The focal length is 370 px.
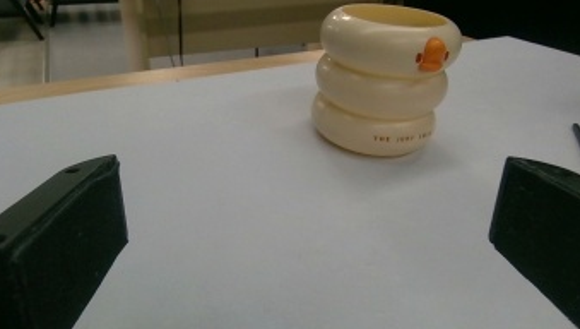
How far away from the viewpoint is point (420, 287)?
19.6 cm

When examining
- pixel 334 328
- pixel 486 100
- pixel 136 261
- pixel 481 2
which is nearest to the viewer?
pixel 334 328

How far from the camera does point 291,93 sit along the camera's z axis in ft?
1.30

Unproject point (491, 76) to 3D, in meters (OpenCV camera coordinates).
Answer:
(0.258, -0.113, 0.488)

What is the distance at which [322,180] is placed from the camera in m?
0.27

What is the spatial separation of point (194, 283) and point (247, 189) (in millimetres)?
83

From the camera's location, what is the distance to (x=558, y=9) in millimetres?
1073

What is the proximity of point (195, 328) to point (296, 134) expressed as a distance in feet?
0.63

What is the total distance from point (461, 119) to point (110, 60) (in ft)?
8.38

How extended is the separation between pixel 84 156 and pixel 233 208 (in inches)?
5.05

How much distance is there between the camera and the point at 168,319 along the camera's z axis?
166 mm

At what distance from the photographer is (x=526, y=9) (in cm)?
115.1

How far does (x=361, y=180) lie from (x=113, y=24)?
141.03 inches

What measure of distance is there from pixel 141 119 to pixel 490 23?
1.30m

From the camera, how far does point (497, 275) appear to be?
0.680 feet

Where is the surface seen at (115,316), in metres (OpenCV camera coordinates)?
(-0.080, 0.069, 0.164)

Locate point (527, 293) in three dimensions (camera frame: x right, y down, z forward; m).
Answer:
(0.122, 0.067, 0.198)

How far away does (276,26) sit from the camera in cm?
169.9

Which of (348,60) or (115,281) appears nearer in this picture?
(115,281)

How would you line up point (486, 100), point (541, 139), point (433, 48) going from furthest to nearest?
point (486, 100) → point (541, 139) → point (433, 48)

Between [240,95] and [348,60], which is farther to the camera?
[240,95]

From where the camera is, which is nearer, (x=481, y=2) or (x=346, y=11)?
(x=346, y=11)

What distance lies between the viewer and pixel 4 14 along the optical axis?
2.66 meters
